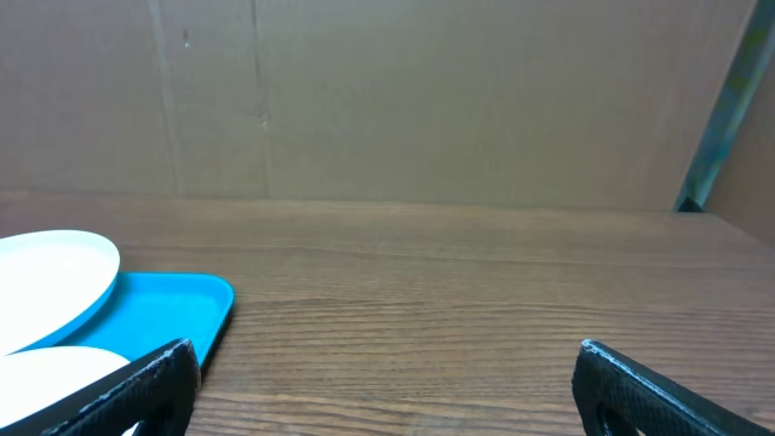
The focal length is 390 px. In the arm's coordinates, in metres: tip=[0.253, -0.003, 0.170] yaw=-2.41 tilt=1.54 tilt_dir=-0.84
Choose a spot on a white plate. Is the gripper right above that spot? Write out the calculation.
White plate: at (62, 363)
Where the gripper would land: below the picture
Offset right in the picture ~ -0.237 m
Offset up in the picture ~ 0.142 m
Picture right, in the arm's axes = (cos(yaw), sin(yaw)) = (cos(-2.41), sin(-2.41)) = (-0.744, -0.668)
Picture up, in the arm's axes = (-sin(yaw), cos(yaw)) = (0.668, -0.744)
Move = offset right * picture right + offset up * picture up = -0.237 * (-0.744, -0.668) + 0.142 * (0.668, -0.744) = (0.271, 0.053) m
New position = tip + move = (0.253, -0.003) + (0.271, 0.053) = (0.524, 0.050) m
Distance to move = sqrt(0.271**2 + 0.053**2) = 0.276 m
Lined up (within 0.02 m)? 0.276 >= 0.02, so no
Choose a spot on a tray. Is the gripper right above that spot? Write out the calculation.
Tray: at (170, 308)
Where the gripper would land: below the picture
Offset right in the picture ~ -0.204 m
Offset up in the picture ~ 0.230 m
Picture right, in the arm's axes = (cos(yaw), sin(yaw)) = (cos(-2.41), sin(-2.41)) = (-0.744, -0.668)
Picture up, in the arm's axes = (-sin(yaw), cos(yaw)) = (0.668, -0.744)
Move = offset right * picture right + offset up * picture up = -0.204 * (-0.744, -0.668) + 0.230 * (0.668, -0.744) = (0.305, -0.035) m
New position = tip + move = (0.253, -0.003) + (0.305, -0.035) = (0.558, -0.038) m
Distance to move = sqrt(0.305**2 + (-0.035)**2) = 0.307 m
Lined up (within 0.02 m)? 0.307 >= 0.02, so no
